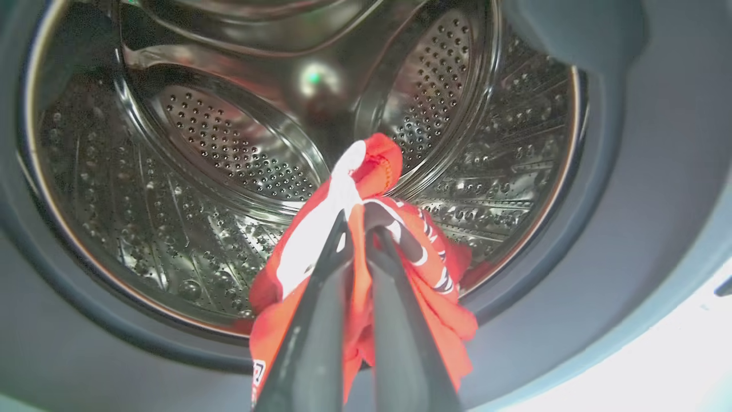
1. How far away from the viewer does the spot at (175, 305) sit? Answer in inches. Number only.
8.7
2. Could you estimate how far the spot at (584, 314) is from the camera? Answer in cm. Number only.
17.9
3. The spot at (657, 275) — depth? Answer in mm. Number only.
135
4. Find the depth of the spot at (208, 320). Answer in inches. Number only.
9.4
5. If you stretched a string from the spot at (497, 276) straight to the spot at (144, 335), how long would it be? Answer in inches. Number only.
11.1
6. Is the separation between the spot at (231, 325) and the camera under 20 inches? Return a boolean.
true
